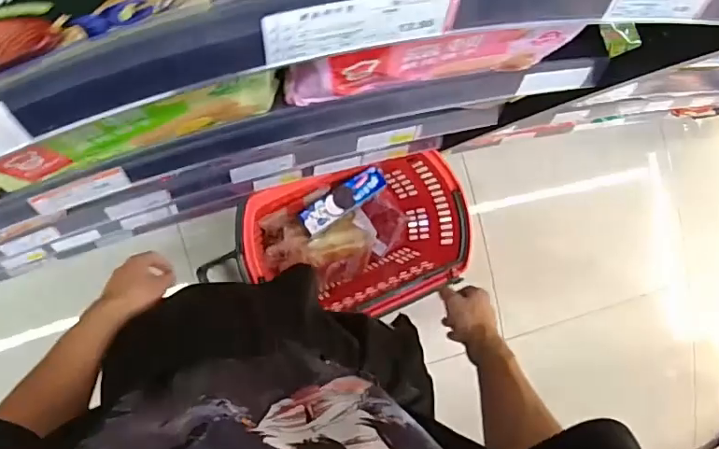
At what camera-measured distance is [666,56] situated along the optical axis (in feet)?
1.751

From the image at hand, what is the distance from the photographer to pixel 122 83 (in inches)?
10.41

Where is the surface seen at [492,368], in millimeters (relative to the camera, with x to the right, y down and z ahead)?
(147, 144, 594)

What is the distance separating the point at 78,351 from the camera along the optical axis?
457 millimetres

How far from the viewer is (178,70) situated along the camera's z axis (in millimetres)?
273

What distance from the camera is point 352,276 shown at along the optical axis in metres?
1.331

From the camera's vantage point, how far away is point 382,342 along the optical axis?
0.556 meters

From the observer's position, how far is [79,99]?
258 mm

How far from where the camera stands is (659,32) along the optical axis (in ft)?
1.751

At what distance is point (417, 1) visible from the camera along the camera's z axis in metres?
0.278
